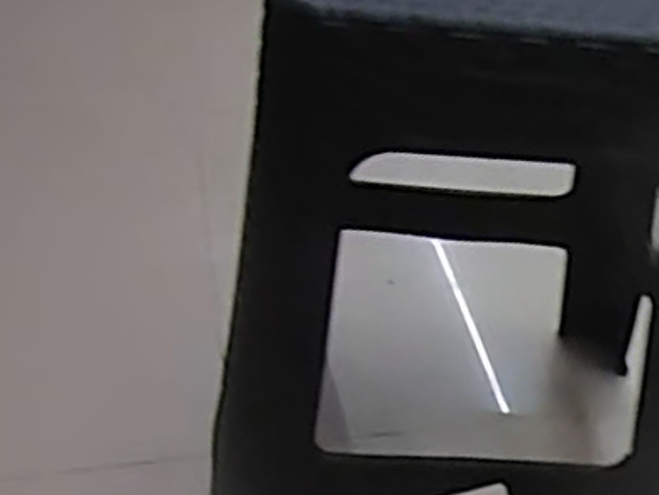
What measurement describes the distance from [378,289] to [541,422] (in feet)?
0.731

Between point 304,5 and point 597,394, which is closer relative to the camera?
point 304,5

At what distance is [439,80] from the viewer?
1.919ft

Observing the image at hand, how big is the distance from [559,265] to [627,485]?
1.189 feet

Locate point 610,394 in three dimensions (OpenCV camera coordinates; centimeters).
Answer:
(26.7, 14.0, 98.1)

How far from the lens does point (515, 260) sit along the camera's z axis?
1.026 metres

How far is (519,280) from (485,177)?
0.486 feet

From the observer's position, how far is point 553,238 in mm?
993

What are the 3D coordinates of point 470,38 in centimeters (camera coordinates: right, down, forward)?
(7.5, -11.2, 55.9)

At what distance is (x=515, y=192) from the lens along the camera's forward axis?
95.8cm

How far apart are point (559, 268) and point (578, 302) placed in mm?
49

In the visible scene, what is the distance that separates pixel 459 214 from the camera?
38.72 inches

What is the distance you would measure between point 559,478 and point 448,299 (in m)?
0.414

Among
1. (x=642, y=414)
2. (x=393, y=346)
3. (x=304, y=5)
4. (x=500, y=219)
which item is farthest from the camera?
(x=393, y=346)

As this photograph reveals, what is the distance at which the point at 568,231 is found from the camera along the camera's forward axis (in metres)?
0.986

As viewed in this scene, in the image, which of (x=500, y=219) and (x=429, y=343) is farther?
(x=429, y=343)

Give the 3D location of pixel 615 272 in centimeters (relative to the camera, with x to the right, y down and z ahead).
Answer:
(27.9, 2.4, 100.9)

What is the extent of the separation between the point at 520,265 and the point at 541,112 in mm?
456

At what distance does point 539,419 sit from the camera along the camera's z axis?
3.263 ft

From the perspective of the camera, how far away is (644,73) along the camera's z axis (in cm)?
55.8

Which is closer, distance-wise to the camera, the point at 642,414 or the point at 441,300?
the point at 642,414

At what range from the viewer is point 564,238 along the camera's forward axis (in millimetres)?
992

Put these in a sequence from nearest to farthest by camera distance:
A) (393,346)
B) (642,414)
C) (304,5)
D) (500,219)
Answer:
1. (304,5)
2. (642,414)
3. (500,219)
4. (393,346)
